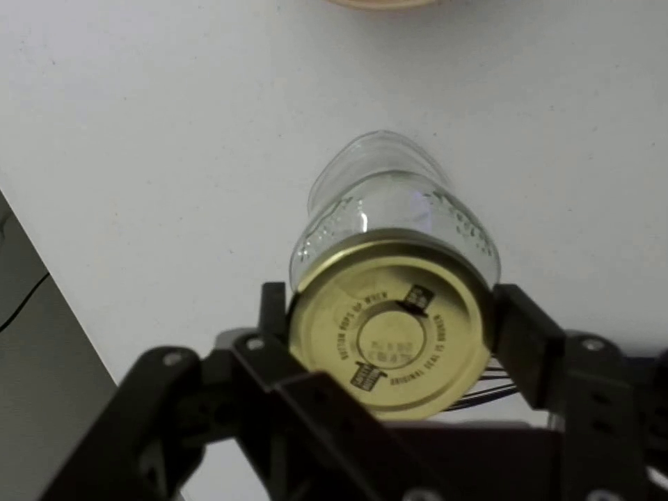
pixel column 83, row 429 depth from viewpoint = 89 centimetres
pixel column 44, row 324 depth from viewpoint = 85 centimetres
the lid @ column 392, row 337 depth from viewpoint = 17 centimetres
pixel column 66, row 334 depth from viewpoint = 89 centimetres
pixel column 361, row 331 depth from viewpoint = 16 centimetres
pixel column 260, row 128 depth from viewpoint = 33 centimetres
